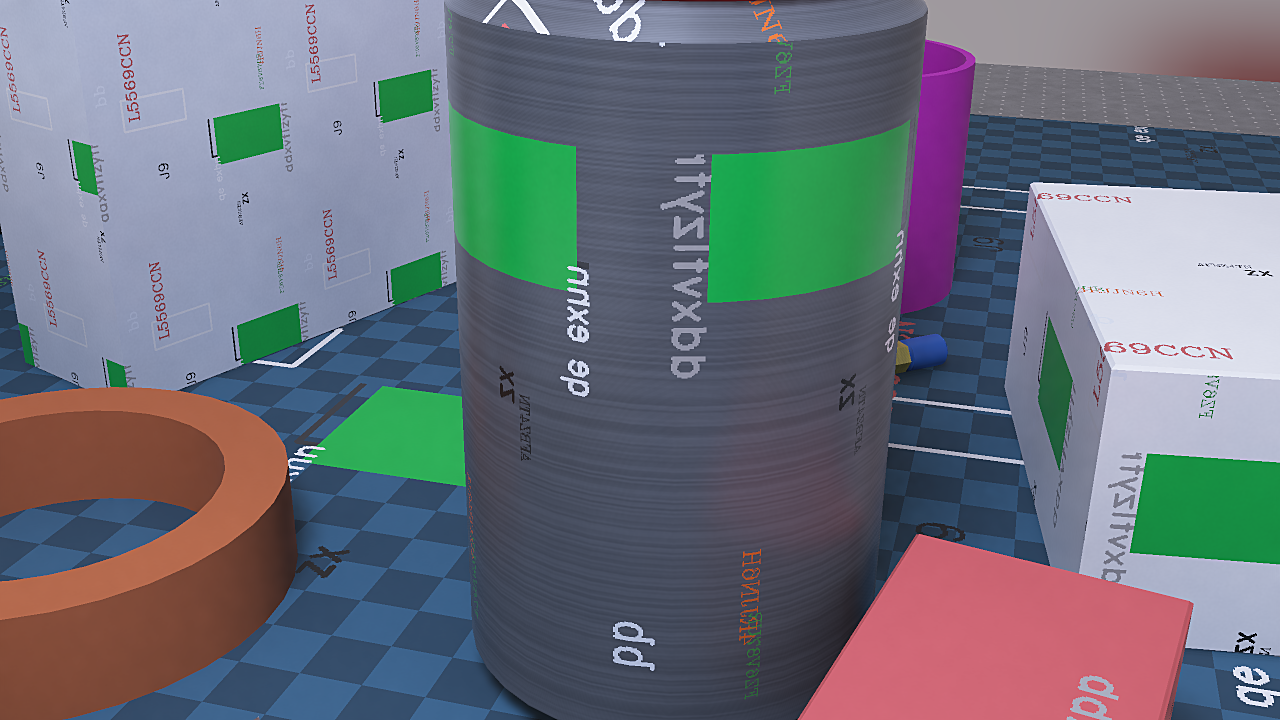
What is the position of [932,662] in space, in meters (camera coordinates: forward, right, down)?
(0.223, 0.047, 0.049)

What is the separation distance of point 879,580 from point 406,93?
0.748 ft

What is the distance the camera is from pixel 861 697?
0.214 metres

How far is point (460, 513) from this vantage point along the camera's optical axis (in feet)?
1.106

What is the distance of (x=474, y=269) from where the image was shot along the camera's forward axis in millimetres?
236

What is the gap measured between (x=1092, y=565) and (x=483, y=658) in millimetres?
125

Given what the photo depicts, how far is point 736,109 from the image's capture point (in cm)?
20.4

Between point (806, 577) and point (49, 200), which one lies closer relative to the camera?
point (806, 577)

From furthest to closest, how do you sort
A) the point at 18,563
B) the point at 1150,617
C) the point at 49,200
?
the point at 49,200 → the point at 18,563 → the point at 1150,617

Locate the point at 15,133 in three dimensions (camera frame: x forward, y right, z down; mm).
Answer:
(378, -171, -62)

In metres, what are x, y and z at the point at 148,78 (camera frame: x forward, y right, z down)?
(0.366, -0.130, -0.075)

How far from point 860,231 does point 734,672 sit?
3.21 inches

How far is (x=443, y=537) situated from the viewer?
0.327m

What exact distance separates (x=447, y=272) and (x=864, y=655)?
28.6 cm

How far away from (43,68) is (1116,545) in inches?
11.30

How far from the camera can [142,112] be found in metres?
0.367

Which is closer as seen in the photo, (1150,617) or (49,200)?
(1150,617)

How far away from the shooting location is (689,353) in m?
0.220

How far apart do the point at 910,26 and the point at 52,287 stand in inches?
10.79

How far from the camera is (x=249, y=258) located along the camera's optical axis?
0.408 metres

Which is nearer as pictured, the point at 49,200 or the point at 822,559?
the point at 822,559

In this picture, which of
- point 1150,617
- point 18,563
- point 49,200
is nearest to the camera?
point 1150,617

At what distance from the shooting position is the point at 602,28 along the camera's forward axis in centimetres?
20.3
